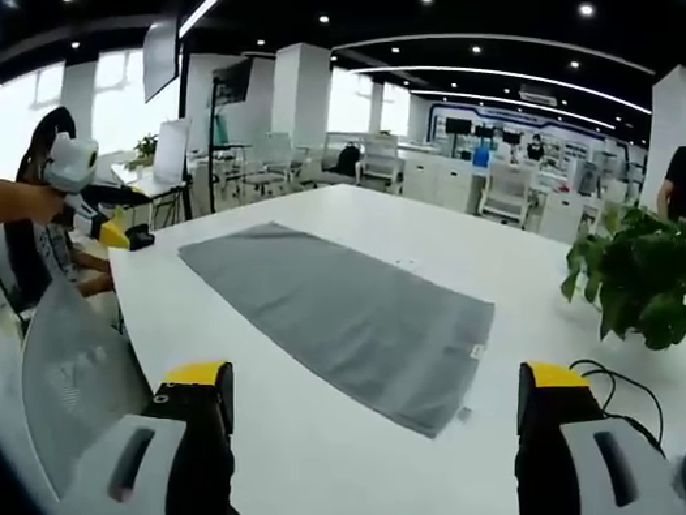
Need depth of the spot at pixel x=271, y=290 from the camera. The estimated depth of the spot at pixel x=271, y=290 from the camera is 54.6 cm.
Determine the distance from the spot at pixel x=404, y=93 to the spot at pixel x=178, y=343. The spot at pixel x=404, y=93 and the spot at pixel x=178, y=343 sit about 674.4 cm from each other.
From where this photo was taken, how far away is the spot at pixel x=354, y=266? The spot at pixel x=354, y=266 has a depth from the camera of 65.2 cm.
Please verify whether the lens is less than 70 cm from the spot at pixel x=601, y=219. No.
